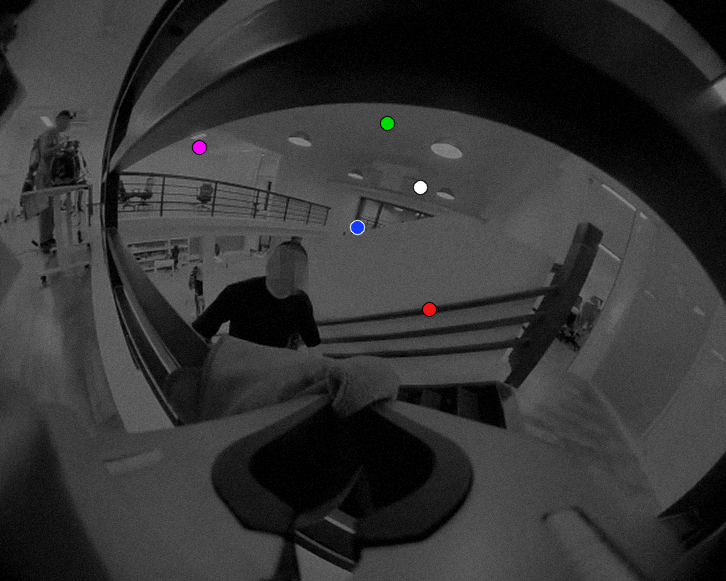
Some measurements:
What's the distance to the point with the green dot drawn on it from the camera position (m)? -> Maybe 3.98 m.
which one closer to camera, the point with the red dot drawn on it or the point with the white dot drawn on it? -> The point with the red dot drawn on it is closer to the camera.
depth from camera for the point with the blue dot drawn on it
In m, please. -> Maybe 8.03 m.
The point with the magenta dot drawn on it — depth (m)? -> It's about 5.18 m away.
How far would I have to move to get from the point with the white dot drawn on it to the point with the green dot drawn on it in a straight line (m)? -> Approximately 2.53 m.
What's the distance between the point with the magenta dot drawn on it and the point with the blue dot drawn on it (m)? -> The distance is about 7.26 m.
